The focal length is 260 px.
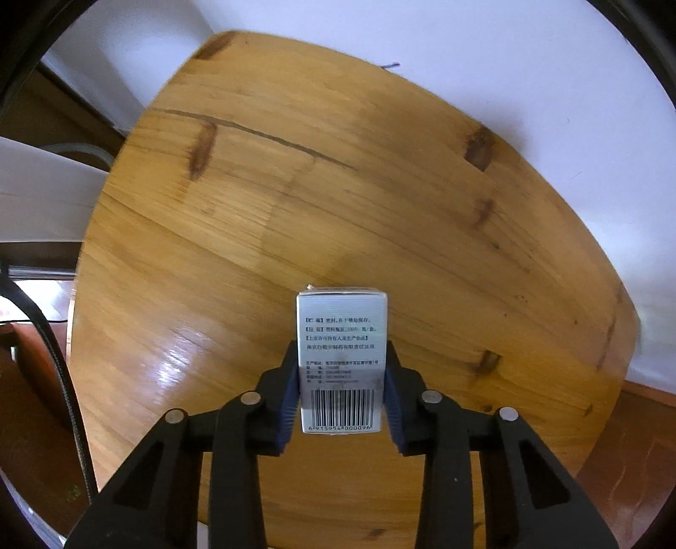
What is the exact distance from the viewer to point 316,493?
0.147m

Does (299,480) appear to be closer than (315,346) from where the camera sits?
No

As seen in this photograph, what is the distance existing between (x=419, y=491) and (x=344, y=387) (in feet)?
0.579

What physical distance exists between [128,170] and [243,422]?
0.588 ft

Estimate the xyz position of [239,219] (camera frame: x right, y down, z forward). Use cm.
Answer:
(-5.8, -3.7, 14.5)

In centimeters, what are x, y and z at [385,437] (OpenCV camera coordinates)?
(3.5, 11.2, 16.2)

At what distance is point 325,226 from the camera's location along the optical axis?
0.153m

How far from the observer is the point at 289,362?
0.098 m

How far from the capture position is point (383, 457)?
162 millimetres

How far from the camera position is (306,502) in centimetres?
14.4

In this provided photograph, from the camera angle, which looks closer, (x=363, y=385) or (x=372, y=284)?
(x=363, y=385)

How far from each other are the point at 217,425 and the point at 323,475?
5.38 inches

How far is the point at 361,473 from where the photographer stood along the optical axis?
0.156 metres

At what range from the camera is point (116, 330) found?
0.452ft

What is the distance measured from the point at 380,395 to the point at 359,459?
10.3cm

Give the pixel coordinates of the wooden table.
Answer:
(380, 203)

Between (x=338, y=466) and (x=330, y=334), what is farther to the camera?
(x=338, y=466)

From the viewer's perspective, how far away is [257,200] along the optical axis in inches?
5.73

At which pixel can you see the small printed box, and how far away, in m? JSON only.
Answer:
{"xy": [341, 359], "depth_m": 0.097}
